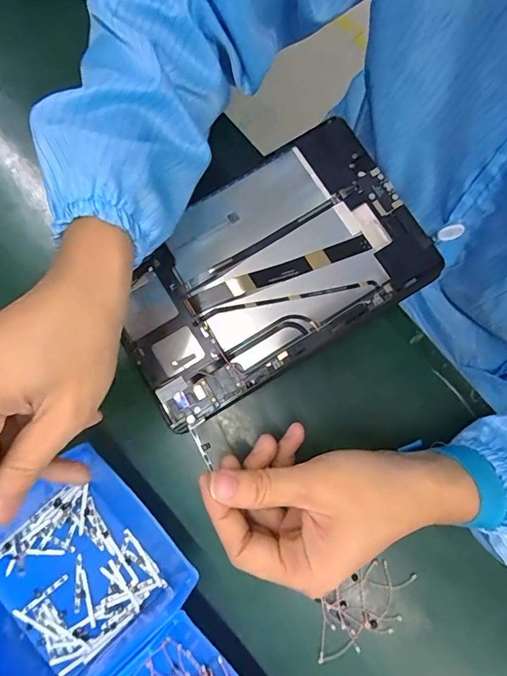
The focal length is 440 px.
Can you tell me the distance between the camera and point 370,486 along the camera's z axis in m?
0.23

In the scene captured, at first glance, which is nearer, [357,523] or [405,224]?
[357,523]

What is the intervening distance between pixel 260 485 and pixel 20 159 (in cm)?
34.4

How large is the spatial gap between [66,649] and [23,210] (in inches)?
13.72

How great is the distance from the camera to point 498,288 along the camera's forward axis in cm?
34.7

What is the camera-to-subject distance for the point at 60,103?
9.79 inches

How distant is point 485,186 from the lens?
0.29m

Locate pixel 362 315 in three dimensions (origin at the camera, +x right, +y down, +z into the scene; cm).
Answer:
(8.2, -1.7, 32.9)

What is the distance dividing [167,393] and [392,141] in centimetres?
24.9

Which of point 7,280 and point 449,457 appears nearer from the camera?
point 449,457

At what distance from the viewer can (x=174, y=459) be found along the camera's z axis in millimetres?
348

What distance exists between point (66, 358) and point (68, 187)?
100mm

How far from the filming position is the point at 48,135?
0.798 ft

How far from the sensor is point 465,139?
281 mm

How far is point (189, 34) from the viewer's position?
0.911 feet

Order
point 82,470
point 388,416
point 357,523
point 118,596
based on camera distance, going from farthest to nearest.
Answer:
point 388,416, point 118,596, point 82,470, point 357,523

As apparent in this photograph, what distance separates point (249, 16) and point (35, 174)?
0.719 ft

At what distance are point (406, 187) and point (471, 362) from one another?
8.63 inches

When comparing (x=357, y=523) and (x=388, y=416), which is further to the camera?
(x=388, y=416)

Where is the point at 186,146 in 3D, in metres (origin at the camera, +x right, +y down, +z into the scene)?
(-0.044, -0.127, 0.291)

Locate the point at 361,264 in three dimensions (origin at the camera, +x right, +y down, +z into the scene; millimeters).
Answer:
(83, -56, 335)

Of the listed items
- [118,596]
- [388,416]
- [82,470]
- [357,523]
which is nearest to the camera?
[357,523]

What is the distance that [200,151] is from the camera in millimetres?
296
